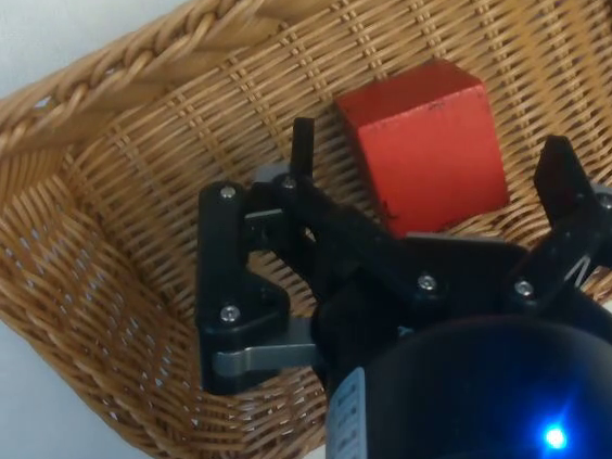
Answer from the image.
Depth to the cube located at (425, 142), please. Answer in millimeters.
245 mm
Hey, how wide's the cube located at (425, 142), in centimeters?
5.1 cm
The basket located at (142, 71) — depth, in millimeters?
222 mm
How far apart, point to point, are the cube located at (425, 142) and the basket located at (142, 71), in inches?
4.0 in
